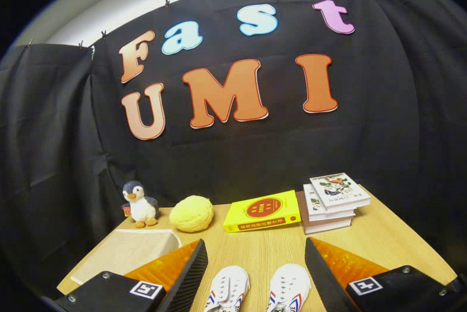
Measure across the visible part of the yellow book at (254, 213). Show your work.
Actual span: about 24.4 cm
Opposite edges: (225, 220), (298, 205)
Span in the image = sqrt((298 - 225)^2 + (220 - 205)^2) = 75 px
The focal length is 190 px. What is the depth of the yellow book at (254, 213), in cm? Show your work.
Distance from the camera = focal length * actual span / span in the image = 190 * 24.4 / 75 = 61.8 cm
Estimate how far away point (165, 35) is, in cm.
72.0
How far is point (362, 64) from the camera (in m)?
0.691
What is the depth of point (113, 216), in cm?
92.0
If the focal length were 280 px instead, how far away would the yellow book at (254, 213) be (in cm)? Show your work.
Distance from the camera = focal length * actual span / span in the image = 280 * 24.4 / 75 = 91.1 cm
